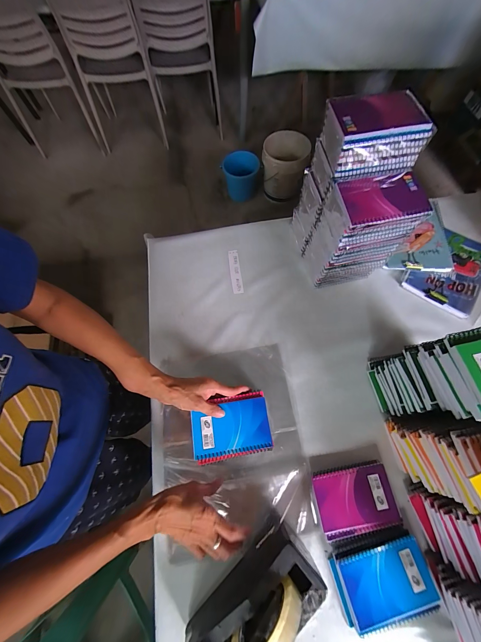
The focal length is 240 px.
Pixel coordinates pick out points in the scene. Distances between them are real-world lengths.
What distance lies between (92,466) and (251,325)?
398mm

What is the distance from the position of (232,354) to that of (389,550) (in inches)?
16.05

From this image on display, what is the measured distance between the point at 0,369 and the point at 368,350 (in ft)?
1.92

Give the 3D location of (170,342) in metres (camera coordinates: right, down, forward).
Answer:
(-0.150, 0.045, 0.524)

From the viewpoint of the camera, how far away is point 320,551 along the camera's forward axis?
0.41 m

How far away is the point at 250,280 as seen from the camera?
1.937ft

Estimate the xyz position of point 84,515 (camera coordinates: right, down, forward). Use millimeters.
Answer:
(-286, 355, 445)

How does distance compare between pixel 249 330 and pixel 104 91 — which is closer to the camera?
pixel 249 330

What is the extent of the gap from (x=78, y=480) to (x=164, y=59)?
104.86 inches

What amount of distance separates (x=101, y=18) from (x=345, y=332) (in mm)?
2333

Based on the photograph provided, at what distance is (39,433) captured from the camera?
0.28 metres

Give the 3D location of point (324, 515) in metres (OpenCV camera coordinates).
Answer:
(0.140, 0.324, 0.406)

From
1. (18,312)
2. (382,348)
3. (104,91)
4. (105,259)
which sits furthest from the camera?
(104,91)

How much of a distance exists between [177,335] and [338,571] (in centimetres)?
49.0

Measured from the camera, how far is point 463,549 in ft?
1.17

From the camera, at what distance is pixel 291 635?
0.918 ft

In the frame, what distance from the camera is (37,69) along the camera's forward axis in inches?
69.26

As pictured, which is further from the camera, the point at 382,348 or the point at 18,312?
the point at 382,348

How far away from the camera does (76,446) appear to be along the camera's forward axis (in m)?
0.37

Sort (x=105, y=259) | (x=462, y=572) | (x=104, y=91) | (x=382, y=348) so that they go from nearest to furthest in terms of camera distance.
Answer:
(x=462, y=572), (x=382, y=348), (x=105, y=259), (x=104, y=91)

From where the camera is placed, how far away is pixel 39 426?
0.910 ft

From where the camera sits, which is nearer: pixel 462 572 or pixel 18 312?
pixel 18 312

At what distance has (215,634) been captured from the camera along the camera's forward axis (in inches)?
12.57
